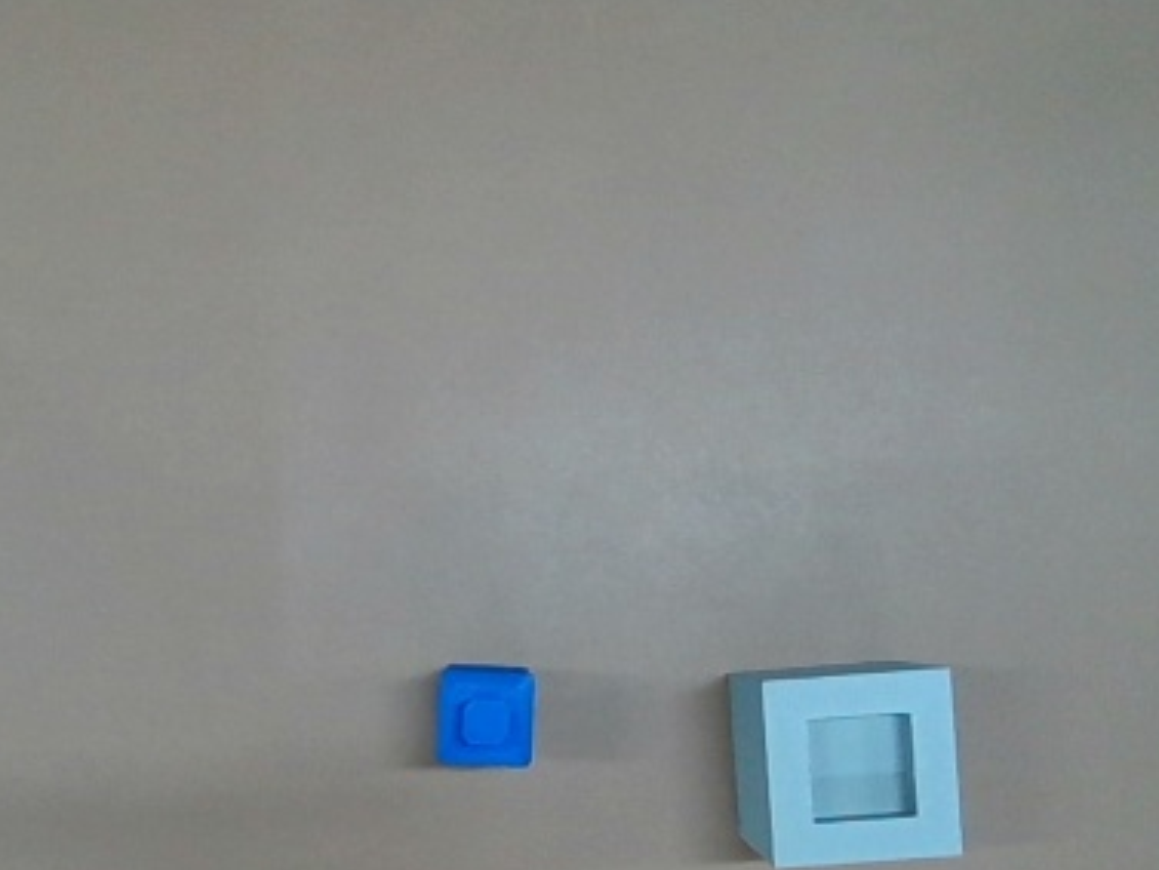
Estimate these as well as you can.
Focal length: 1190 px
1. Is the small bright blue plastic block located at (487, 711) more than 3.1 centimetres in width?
yep
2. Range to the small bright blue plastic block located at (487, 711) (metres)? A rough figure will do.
0.58 metres
